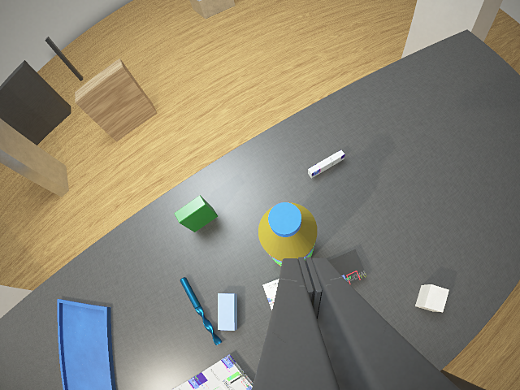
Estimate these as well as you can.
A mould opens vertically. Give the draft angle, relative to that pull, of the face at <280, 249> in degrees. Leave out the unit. 31
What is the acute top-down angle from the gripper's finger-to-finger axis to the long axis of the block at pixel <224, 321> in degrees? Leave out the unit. 89
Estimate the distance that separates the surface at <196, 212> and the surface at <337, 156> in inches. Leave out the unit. 9
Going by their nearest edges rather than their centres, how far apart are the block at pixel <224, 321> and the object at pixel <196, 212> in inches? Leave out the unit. 4
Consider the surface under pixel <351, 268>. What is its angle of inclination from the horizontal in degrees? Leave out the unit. 0
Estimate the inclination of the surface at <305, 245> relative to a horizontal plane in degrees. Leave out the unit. 60
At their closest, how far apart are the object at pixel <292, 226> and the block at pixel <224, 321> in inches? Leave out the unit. 3
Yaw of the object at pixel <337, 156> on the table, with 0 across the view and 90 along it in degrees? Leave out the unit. 29
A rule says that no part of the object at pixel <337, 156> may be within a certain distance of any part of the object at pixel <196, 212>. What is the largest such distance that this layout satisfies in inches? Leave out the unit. 6
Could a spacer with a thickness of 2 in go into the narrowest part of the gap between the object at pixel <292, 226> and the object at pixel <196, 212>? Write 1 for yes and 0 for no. 1
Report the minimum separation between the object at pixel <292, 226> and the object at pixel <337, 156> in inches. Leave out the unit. 3
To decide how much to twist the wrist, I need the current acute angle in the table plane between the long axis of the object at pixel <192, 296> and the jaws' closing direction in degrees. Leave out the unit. 57
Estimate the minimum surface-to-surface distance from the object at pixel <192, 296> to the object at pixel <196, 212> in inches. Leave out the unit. 3
